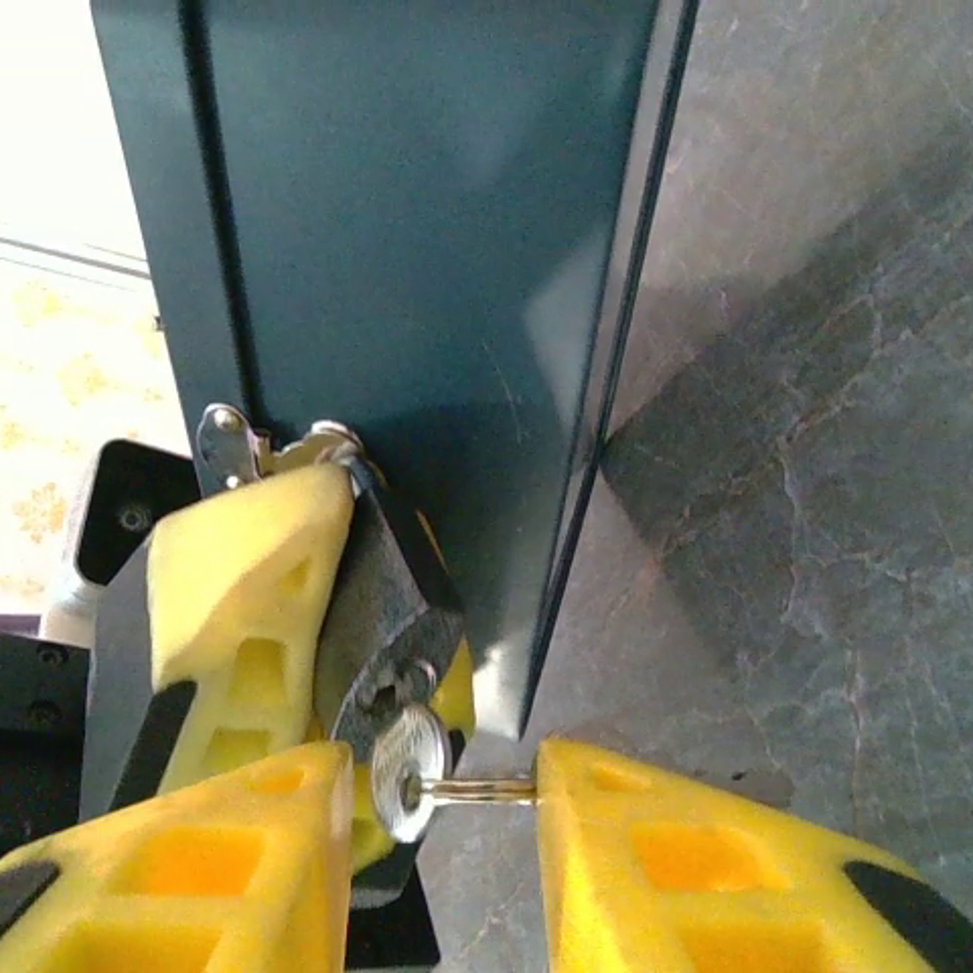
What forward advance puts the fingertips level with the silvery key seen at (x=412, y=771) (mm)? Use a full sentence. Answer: The remaining forward travel before the fingers are even with the silvery key seen at (x=412, y=771) is 10 mm.
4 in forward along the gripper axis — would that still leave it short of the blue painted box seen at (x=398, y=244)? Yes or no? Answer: no
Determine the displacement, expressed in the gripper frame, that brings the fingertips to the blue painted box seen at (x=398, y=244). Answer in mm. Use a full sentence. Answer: Measured from the fingertips in the gripper frame, the blue painted box seen at (x=398, y=244) lies 7 mm to the left, 54 mm up and 43 mm forward.
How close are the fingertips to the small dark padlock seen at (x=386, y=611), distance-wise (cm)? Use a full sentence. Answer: The Euclidean distance from the gripper fingertips to the small dark padlock seen at (x=386, y=611) is 2.6 cm.
